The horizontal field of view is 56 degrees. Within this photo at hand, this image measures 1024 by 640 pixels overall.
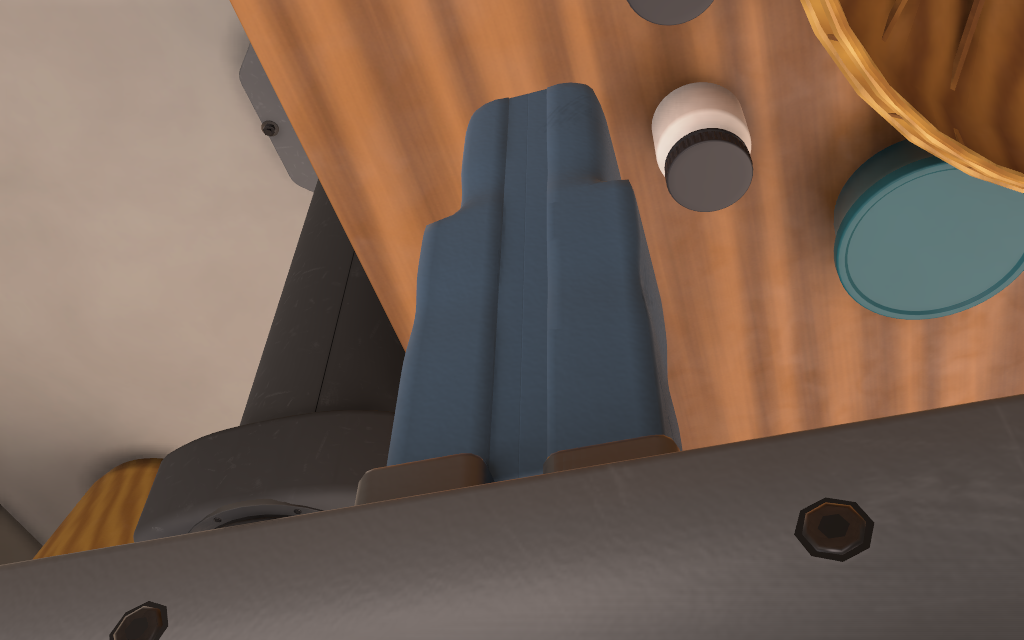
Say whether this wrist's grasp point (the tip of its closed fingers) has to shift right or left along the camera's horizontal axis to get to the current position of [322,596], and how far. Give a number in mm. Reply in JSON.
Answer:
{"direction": "left", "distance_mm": 19}

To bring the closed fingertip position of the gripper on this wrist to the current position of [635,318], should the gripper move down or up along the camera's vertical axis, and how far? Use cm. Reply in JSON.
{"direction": "down", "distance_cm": 2.7}

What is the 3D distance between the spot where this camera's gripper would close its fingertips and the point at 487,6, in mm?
427

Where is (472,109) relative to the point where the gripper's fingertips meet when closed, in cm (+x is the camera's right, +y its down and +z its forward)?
(-3.0, -10.2, 44.2)

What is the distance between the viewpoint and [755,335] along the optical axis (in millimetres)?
712

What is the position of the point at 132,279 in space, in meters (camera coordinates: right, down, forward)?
(-0.658, -0.070, 1.668)

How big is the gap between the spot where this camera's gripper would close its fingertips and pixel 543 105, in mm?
12

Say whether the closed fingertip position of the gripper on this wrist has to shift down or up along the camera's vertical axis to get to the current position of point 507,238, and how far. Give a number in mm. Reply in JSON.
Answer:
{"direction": "down", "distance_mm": 17}

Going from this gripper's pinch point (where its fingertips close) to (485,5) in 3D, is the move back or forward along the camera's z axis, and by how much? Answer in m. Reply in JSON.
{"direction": "forward", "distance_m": 0.398}

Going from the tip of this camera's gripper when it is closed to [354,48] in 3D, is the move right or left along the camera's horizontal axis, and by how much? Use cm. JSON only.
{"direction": "left", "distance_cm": 9.8}

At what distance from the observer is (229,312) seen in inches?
67.45

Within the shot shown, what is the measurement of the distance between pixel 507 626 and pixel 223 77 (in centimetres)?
146.0

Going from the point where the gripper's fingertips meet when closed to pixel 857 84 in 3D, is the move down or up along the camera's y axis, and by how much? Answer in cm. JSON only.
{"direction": "up", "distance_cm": 8.2}

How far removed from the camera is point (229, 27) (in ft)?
4.454

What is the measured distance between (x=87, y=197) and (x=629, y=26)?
49.33 inches

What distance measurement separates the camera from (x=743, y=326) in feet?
2.319

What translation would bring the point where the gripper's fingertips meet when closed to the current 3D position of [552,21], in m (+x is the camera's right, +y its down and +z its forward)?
(0.018, -0.145, 0.403)

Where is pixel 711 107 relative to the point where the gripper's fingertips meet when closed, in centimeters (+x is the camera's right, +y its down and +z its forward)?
(11.0, -9.5, 40.3)

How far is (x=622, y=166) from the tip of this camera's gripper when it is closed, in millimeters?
477

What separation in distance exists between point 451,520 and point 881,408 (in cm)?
75.2
